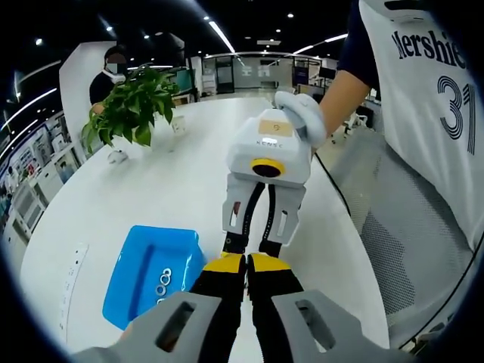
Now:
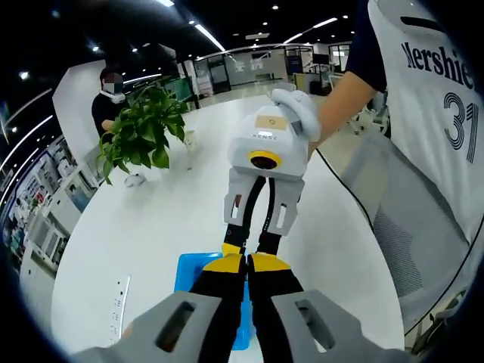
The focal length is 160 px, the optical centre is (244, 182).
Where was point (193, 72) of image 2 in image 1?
[199, 69]
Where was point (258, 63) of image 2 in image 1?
[265, 69]
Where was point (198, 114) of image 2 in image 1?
[195, 106]
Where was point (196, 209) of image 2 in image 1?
[166, 188]
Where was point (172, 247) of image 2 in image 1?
[133, 223]
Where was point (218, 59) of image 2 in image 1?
[226, 60]
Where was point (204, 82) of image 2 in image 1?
[209, 81]
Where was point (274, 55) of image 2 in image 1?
[283, 64]
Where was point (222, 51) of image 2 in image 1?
[232, 53]
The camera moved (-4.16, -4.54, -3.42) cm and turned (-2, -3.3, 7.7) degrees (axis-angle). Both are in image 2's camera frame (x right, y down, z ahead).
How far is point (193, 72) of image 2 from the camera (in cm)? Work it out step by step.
Same point in image 1: (199, 69)
Lens distortion: too large to triangulate
Depth ≈ 498.9 cm
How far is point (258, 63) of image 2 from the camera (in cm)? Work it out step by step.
Same point in image 1: (265, 69)
Lens distortion: too large to triangulate
Depth ≈ 488.8 cm
